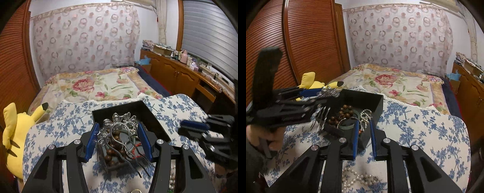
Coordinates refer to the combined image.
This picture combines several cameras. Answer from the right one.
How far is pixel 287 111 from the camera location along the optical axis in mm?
84

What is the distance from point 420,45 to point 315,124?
6.608 feet

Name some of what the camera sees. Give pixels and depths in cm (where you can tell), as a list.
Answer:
- wooden slatted wardrobe (305, 37): 63.1 cm
- small box (365, 96): 25.2 cm
- floral quilt (394, 83): 95.3 cm
- dull green bangle (347, 127)

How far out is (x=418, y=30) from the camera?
114.1cm

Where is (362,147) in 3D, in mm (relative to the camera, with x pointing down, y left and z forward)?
(99, 3, 172)

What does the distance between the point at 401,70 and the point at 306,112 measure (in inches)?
52.59

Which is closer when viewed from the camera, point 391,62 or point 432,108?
point 432,108

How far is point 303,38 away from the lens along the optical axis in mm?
606

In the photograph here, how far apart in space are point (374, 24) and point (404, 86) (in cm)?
156.5

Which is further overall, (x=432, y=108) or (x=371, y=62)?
(x=371, y=62)

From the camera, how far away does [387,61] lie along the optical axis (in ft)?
6.100

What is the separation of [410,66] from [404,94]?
128.5 cm

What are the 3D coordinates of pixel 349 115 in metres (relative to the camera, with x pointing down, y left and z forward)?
(0.042, 0.040, 0.244)

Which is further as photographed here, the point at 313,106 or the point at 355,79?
the point at 355,79

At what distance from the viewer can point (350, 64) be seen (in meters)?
2.219

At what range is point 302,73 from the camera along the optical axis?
0.752m

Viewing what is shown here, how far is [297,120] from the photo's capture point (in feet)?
0.306

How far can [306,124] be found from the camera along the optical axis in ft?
0.816
